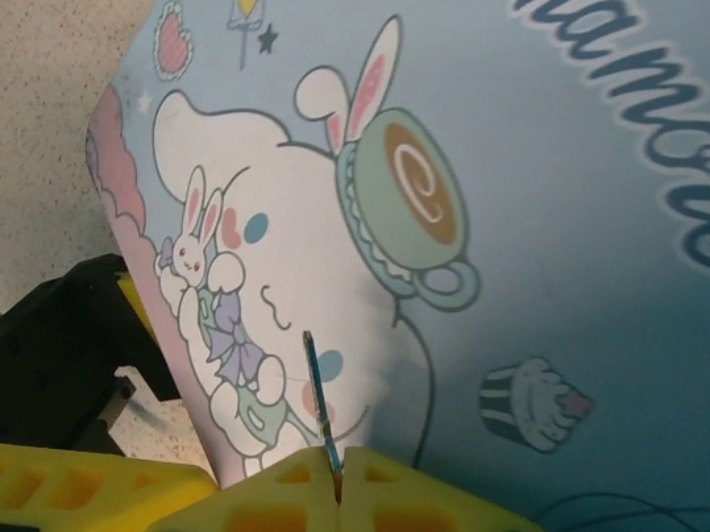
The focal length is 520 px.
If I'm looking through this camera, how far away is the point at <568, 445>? Approximately 0.074 m
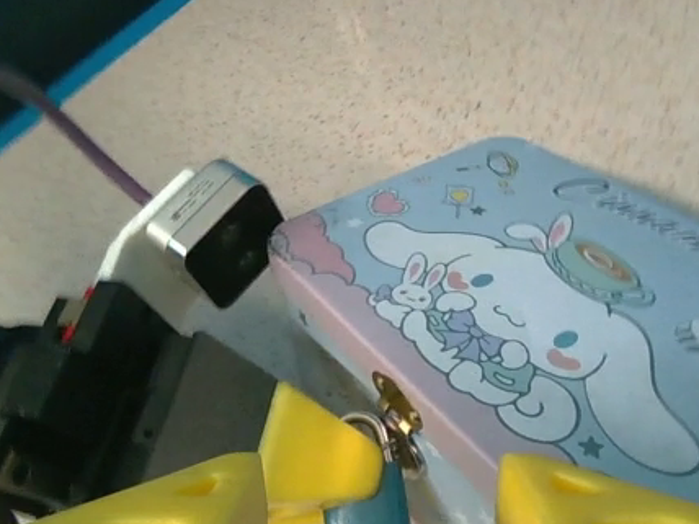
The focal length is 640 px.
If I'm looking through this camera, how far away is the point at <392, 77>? Approximately 0.471 m
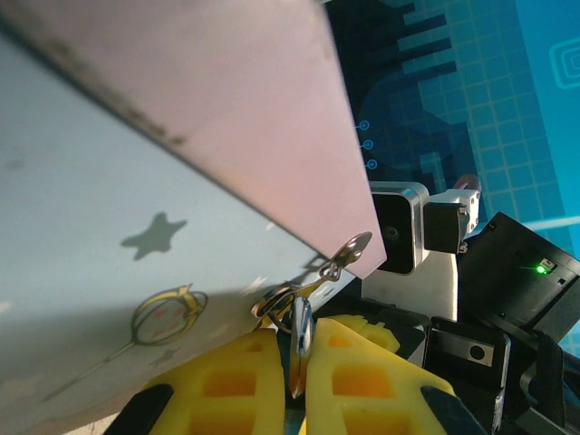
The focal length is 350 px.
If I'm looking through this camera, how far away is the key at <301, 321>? Approximately 0.074 m
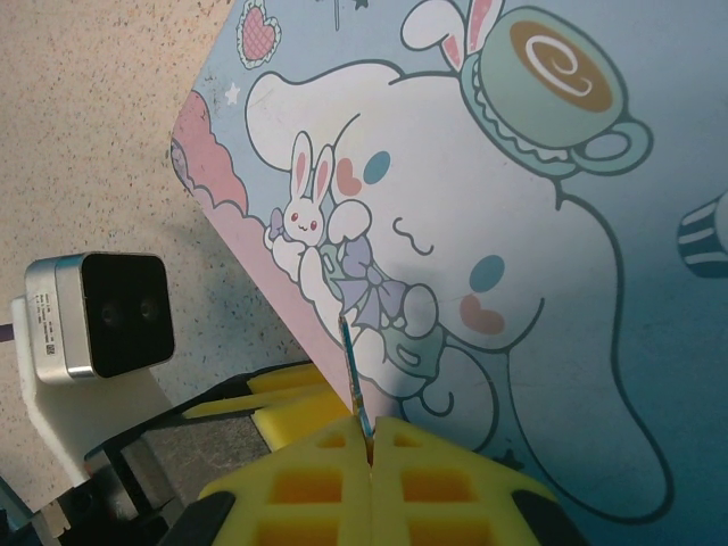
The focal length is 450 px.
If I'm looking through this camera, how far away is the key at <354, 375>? Approximately 0.096 m
